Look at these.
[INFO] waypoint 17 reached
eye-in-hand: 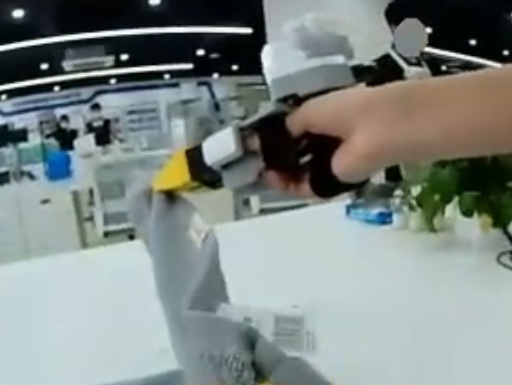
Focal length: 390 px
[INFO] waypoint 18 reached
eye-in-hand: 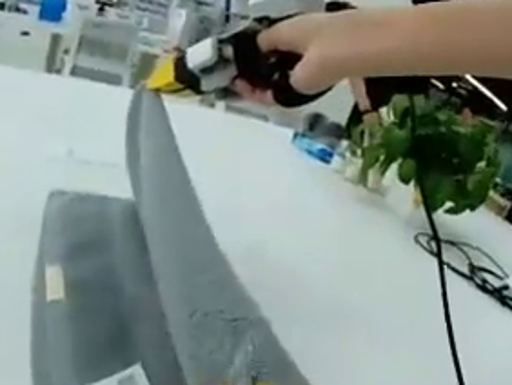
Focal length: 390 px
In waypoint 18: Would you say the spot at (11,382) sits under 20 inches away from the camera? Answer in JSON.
{"estimate": true}
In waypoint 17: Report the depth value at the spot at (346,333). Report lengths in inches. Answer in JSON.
{"estimate_in": 20.7}
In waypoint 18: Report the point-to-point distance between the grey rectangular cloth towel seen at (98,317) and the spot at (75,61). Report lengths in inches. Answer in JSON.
{"estimate_in": 104.1}
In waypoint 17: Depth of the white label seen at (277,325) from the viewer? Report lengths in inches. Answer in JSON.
{"estimate_in": 22.0}
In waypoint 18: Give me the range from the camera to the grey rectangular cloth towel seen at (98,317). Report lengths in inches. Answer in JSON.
{"estimate_in": 10.7}
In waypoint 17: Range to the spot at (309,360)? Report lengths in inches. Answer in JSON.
{"estimate_in": 18.4}
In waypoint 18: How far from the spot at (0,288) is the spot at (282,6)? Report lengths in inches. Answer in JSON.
{"estimate_in": 12.7}
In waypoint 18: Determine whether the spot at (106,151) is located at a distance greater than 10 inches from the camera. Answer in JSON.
{"estimate": true}
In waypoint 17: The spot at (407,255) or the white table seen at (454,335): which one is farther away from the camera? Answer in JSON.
{"estimate": "spot at (407,255)"}
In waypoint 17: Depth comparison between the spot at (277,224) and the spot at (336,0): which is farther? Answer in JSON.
{"estimate": "spot at (336,0)"}
